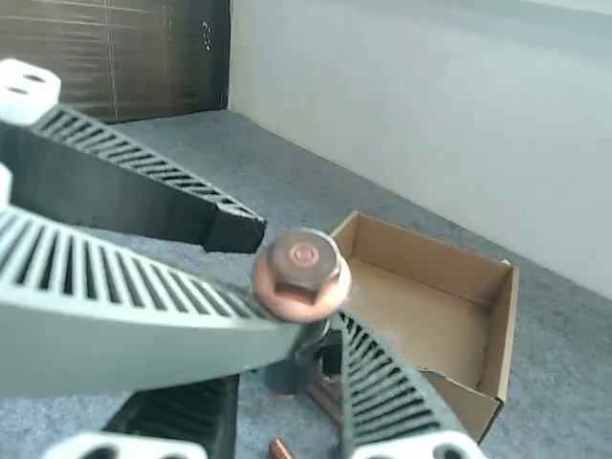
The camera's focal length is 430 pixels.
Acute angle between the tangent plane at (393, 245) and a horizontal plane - 88 degrees
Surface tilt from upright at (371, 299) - 89 degrees
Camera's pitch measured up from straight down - 61 degrees
